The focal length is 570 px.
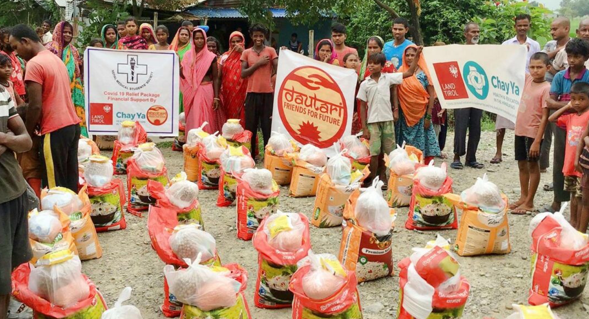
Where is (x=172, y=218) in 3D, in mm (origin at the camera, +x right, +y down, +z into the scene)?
(-808, 394, 3819)

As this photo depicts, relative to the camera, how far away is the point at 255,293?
371cm

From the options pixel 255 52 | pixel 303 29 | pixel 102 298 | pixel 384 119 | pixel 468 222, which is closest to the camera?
pixel 102 298

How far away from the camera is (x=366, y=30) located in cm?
1403

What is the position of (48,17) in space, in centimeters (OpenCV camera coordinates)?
(-1018, -586, 2377)

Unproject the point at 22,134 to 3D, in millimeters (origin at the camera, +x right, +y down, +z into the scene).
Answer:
(-1356, -123, 2875)

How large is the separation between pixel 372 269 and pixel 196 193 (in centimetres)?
147

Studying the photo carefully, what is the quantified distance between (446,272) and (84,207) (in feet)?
8.97

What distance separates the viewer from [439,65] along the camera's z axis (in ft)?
20.3

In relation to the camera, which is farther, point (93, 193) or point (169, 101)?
point (169, 101)

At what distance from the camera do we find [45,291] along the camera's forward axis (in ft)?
9.54

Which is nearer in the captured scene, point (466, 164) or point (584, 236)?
point (584, 236)

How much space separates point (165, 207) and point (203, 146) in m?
1.87

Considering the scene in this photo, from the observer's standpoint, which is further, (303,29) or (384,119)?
(303,29)

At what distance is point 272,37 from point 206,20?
126 inches

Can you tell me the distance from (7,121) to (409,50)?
14.8 feet

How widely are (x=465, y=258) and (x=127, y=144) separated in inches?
155

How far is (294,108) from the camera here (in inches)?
271

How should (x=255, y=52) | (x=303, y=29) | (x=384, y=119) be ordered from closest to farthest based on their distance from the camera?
(x=384, y=119), (x=255, y=52), (x=303, y=29)

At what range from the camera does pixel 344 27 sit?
290 inches

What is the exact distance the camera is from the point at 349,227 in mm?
3877

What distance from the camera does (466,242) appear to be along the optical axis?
429 cm

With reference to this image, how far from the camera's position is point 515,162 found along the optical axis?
7523 millimetres
